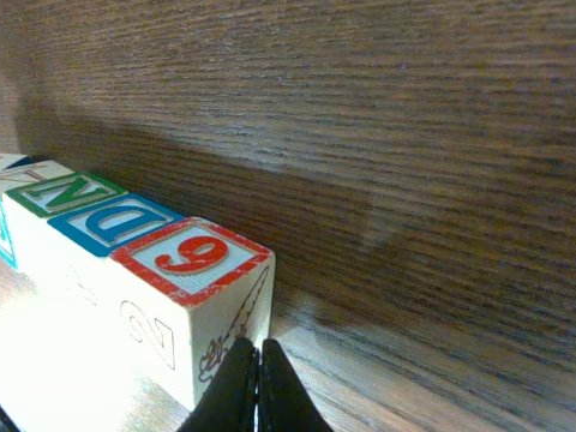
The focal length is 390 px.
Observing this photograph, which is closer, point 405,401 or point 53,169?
point 405,401

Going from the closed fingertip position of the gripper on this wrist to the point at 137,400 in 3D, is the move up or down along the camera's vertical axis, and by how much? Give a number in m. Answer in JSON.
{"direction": "down", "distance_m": 0.055}

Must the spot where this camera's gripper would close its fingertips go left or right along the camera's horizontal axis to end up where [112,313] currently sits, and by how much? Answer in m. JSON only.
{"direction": "left", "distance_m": 0.036}

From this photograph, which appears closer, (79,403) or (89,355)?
(89,355)

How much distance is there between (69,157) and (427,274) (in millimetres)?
137

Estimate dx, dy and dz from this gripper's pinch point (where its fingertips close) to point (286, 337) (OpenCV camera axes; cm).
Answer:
(0.8, -0.1, 1.2)

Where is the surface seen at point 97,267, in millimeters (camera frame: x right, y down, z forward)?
(-46, 12, 90)

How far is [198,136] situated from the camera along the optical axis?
102 mm

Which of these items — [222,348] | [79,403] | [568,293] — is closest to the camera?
[568,293]

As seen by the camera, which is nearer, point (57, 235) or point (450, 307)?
point (450, 307)

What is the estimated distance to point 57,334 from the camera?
227mm

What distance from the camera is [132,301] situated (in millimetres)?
86

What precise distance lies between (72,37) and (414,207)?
0.390 ft

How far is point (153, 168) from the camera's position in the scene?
117 millimetres

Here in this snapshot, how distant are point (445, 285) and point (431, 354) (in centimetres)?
1.7

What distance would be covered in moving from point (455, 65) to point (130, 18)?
8.5cm

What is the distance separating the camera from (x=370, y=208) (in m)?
0.080

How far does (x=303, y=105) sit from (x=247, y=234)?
0.124ft

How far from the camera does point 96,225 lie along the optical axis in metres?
0.102

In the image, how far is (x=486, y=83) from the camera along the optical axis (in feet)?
0.205

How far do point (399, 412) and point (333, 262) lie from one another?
0.126 feet

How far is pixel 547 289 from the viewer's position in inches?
2.62

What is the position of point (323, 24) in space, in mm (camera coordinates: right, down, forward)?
(7, -36, 73)

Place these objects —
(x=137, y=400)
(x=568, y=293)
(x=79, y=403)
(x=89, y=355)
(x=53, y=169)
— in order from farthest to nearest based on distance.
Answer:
(x=79, y=403)
(x=89, y=355)
(x=137, y=400)
(x=53, y=169)
(x=568, y=293)

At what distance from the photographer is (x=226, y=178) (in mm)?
101

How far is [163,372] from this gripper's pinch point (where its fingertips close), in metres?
0.022

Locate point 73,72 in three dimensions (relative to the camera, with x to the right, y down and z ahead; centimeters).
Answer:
(-7.3, -4.9, 12.7)
